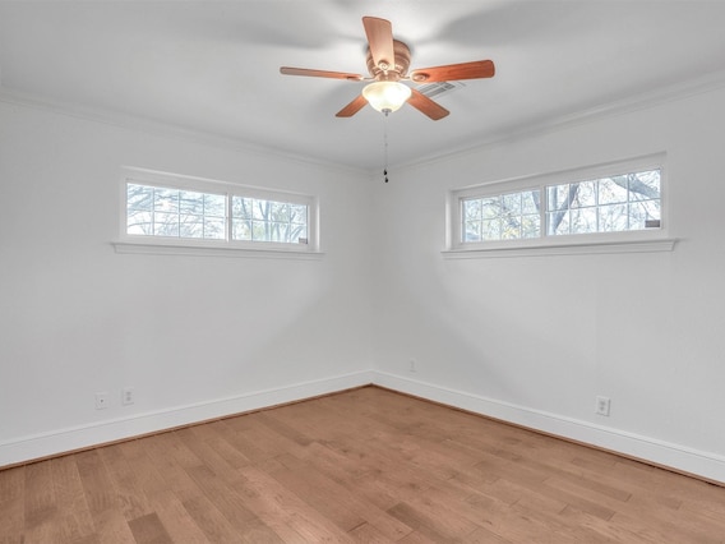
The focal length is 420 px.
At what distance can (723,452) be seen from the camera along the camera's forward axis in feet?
7.79

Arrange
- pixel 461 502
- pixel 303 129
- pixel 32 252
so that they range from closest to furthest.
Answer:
pixel 461 502 → pixel 32 252 → pixel 303 129

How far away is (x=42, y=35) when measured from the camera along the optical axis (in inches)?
83.5

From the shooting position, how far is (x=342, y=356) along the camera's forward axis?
177 inches

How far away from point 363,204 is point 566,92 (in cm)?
248

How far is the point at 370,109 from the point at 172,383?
2623mm

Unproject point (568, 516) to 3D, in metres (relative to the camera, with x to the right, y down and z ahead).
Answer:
(1.04, 1.23, 2.06)

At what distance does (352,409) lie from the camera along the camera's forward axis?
3823 mm

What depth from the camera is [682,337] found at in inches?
100

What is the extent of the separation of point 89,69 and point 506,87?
2.48m

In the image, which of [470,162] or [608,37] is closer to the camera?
[608,37]

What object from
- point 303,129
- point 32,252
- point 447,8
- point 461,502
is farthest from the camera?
point 303,129

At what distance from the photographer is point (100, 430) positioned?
304 cm

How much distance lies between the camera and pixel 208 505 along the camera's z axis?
2250 millimetres

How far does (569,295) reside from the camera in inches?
121

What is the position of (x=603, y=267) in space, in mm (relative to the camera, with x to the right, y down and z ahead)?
(1712, -32, 2895)

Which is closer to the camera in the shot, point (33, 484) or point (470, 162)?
point (33, 484)

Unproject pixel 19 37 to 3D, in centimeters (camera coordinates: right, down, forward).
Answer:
(-170, -117, 215)

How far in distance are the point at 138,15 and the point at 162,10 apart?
0.44 ft

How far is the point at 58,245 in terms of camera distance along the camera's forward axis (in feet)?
9.62

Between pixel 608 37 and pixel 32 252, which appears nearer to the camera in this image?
pixel 608 37

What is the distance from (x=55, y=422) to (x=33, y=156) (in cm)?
178

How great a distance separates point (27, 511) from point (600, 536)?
2850mm
